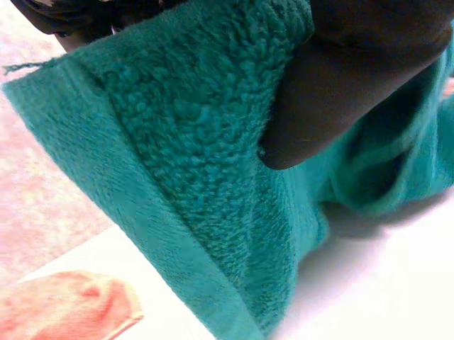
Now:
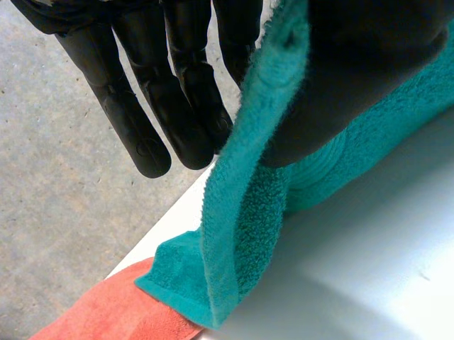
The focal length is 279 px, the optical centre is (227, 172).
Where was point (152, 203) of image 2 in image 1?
[101, 216]
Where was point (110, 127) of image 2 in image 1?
hidden
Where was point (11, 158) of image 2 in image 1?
out of view
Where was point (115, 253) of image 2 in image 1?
[50, 252]
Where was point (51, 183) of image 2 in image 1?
[12, 171]
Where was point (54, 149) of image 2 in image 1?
[26, 142]
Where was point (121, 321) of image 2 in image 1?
[27, 324]
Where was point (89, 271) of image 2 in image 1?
[18, 263]
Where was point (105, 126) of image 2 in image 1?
hidden
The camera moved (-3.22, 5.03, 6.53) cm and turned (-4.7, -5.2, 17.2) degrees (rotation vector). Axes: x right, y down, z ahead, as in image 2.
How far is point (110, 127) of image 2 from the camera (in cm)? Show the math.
In image 1: hidden, so can't triangulate
Depth by eye: about 56.6 cm
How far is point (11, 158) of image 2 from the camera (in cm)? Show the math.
In image 1: out of view, so can't triangulate
Depth by eye: about 49.9 cm
